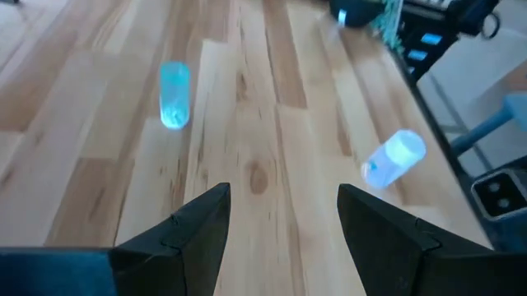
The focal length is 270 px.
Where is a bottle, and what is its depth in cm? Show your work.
Location: (396, 156)
Opposite edges: (366, 180), (420, 136)
Apparent size = √((420 − 366)² + (180 − 136)²) = 70 px
Physical size ≈ 6.7 cm
Depth = focal length × physical size / apparent size = 270 × 6.7 / 70 = 25.8 cm
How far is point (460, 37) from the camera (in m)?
0.59
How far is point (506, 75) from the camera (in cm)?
239.0
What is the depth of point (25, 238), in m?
0.17
